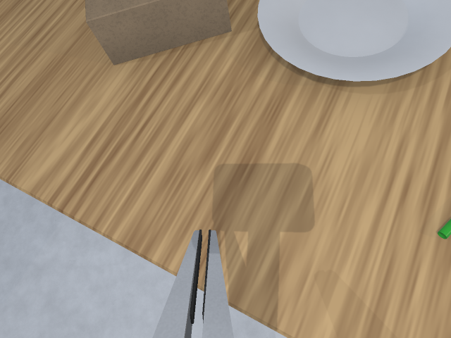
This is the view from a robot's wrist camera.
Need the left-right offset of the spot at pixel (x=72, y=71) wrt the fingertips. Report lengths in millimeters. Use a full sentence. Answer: The sideways correction needed to align the end effector with the spot at pixel (x=72, y=71) is 135mm left.
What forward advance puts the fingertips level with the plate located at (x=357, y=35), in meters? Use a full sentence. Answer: In the gripper's forward direction, the gap from the tips to the plate located at (x=357, y=35) measures 0.182m.
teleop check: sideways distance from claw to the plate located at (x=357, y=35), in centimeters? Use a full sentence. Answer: The lateral move that lines the hand up with the plate located at (x=357, y=35) is 11.4cm right.
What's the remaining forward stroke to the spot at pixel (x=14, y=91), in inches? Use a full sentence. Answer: The approach-axis offset between the TCP and the spot at pixel (x=14, y=91) is 7.6in.
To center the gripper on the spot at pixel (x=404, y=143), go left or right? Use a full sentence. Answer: To line up with the spot at pixel (x=404, y=143), the gripper must shift right.
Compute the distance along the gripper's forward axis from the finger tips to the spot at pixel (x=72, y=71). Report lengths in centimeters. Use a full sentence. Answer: The gripper's remaining advance to be level with the spot at pixel (x=72, y=71) is 20.2cm.
